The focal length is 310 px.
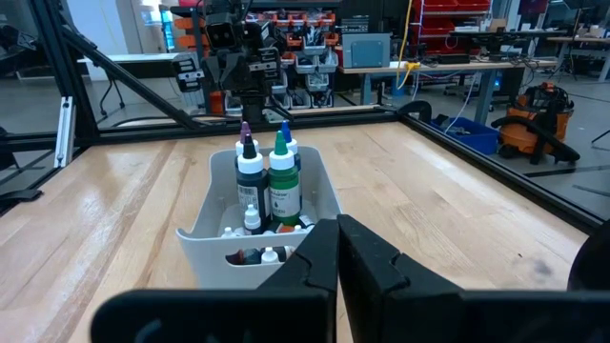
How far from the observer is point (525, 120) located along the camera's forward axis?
2.423 metres

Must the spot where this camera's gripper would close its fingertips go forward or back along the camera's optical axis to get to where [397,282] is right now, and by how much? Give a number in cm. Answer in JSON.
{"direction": "back", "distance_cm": 4.8}

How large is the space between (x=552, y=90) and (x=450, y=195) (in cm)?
267.4

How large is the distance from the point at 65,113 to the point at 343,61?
194.3 centimetres

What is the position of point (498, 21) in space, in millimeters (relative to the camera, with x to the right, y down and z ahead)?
(2181, -1719, 3485)

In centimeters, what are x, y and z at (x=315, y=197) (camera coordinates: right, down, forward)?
(1.2, 3.2, 40.5)

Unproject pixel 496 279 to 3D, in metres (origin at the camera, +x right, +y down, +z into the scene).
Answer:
(0.186, 0.105, 0.303)

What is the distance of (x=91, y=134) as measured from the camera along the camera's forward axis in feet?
2.159

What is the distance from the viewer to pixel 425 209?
422 mm

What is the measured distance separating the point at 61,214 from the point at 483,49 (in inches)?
159.39

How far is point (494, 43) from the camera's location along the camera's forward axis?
127.79 inches

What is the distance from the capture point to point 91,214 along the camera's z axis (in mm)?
420

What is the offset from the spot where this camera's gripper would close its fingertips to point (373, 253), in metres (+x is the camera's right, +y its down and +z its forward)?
(0.005, 0.001, -0.034)

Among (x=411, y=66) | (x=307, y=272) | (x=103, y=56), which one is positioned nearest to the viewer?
(x=307, y=272)

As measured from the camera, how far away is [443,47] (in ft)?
11.905

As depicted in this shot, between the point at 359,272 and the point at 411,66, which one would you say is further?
the point at 411,66

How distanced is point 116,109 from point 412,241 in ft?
13.411

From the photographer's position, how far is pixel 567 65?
14.084ft

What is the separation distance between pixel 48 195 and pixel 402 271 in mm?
583

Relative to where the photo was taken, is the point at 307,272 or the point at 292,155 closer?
the point at 307,272

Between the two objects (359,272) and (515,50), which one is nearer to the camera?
(359,272)

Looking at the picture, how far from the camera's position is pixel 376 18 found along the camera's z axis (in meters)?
3.746

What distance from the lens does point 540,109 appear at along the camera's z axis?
8.003 ft

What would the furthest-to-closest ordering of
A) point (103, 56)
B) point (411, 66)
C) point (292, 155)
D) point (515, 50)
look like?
1. point (515, 50)
2. point (411, 66)
3. point (103, 56)
4. point (292, 155)

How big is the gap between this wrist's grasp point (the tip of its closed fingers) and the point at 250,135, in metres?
0.256

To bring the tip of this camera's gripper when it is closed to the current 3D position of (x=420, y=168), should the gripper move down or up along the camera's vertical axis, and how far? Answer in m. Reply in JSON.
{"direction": "up", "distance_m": 0.027}

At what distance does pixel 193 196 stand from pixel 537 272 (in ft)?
1.423
